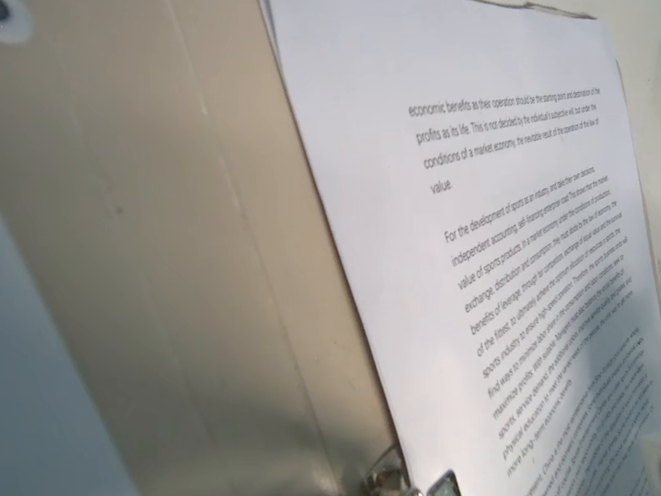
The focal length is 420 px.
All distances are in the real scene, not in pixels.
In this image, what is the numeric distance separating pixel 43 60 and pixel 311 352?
0.200 ft

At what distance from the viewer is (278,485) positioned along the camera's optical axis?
0.081m

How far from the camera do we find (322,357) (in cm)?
9.0

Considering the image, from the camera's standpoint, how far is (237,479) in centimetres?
7.7

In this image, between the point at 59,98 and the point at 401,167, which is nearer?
the point at 59,98

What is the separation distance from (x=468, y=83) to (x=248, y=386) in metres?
0.111

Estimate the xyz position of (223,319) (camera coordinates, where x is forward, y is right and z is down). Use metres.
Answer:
(0.081, -0.019, 0.013)

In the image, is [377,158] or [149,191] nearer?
[149,191]

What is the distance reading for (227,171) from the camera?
87mm

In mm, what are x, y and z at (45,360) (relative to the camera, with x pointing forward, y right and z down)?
(67, -40, 15)

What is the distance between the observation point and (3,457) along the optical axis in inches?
2.48

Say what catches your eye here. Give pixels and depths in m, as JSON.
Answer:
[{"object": "tan folder", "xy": [110, 188], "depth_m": 0.076}]

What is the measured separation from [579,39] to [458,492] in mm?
202

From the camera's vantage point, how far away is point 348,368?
0.308ft

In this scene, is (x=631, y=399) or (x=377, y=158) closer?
(x=377, y=158)

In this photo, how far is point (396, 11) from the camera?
0.122 meters

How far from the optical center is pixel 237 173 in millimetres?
88
